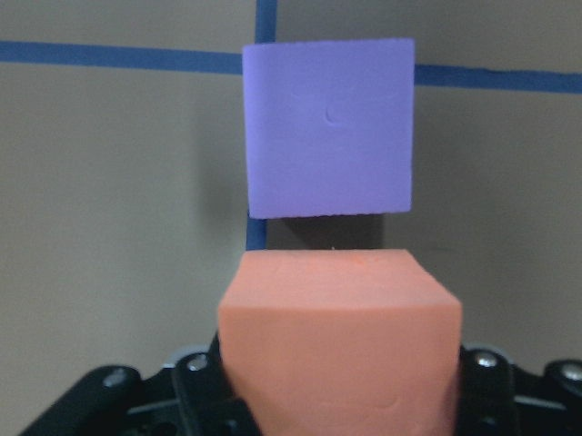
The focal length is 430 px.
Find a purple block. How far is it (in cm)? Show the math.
Location: (328, 104)
Edge pixels: (327, 42), (334, 215)
Apparent size = sqrt((334 - 327)^2 + (215 - 42)^2) = 173 px
Actual size: about 5.8 cm
Distance = focal length * actual size / apparent size = 430 * 5.8 / 173 = 14.4 cm
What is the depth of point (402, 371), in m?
0.109
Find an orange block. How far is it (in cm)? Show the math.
Location: (340, 341)
Edge pixels: (221, 342), (459, 342)
Apparent size = 459 - 221 = 238 px
Actual size: about 6.1 cm
Distance = focal length * actual size / apparent size = 430 * 6.1 / 238 = 11.0 cm
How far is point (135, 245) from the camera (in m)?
0.218
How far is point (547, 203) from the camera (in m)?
0.215
